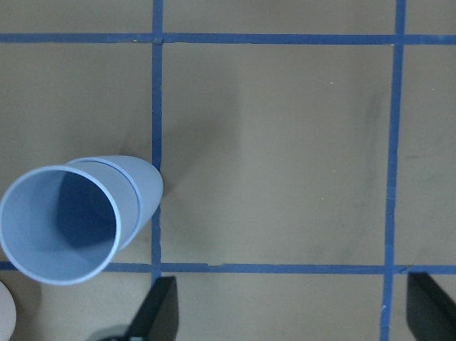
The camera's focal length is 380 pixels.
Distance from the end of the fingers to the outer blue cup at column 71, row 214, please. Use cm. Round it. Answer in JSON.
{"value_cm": 24}
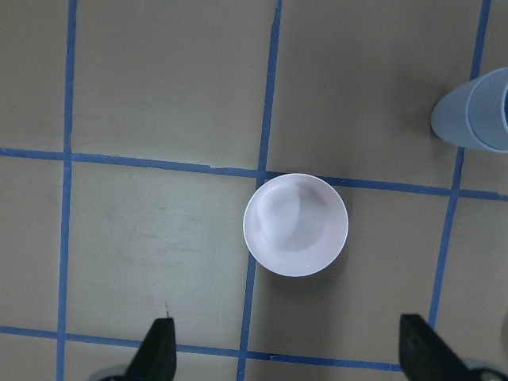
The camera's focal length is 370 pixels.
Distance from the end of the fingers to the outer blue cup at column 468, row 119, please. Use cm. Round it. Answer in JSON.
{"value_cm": 29}
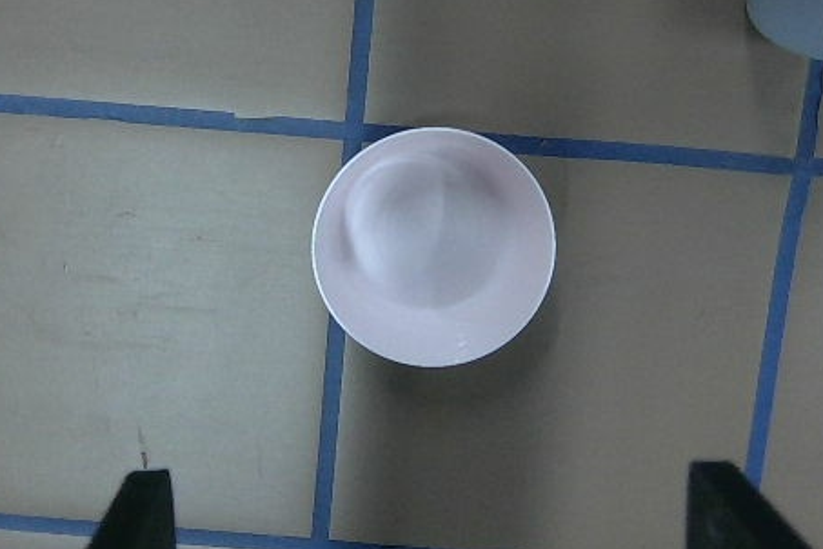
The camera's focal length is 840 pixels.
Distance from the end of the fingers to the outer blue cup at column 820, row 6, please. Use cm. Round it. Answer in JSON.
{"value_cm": 28}
